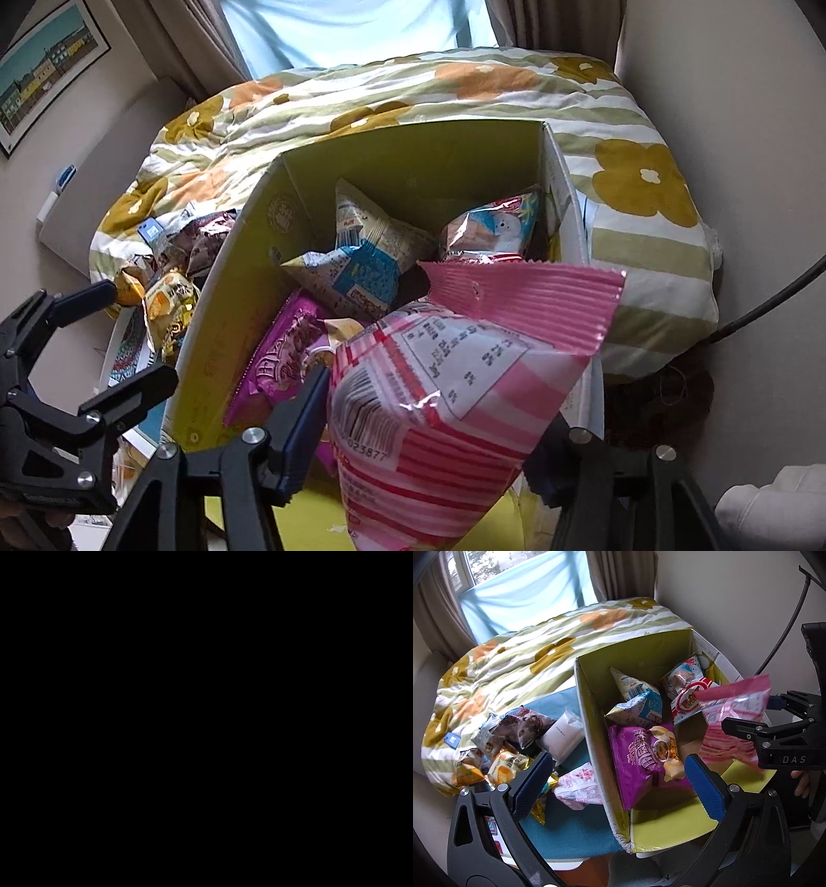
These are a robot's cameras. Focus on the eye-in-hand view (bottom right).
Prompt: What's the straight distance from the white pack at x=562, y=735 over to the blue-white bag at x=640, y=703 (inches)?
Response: ~6.5 in

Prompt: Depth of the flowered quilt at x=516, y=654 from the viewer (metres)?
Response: ~0.811 m

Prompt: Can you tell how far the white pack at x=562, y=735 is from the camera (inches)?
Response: ~12.1 in

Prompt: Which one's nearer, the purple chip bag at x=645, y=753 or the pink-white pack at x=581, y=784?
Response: The purple chip bag

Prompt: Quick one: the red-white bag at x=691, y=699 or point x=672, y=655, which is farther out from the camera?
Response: Point x=672, y=655

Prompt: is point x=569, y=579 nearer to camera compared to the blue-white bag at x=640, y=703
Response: No

